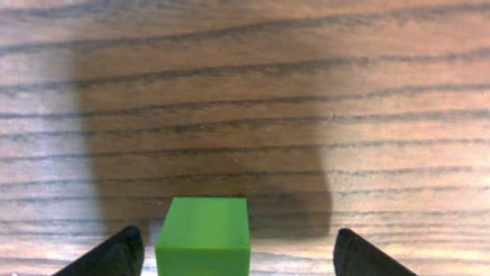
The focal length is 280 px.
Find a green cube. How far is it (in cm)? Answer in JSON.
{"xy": [202, 252], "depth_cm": 7.5}
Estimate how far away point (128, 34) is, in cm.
8.3
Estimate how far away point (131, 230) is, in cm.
8.8
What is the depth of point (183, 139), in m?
0.095
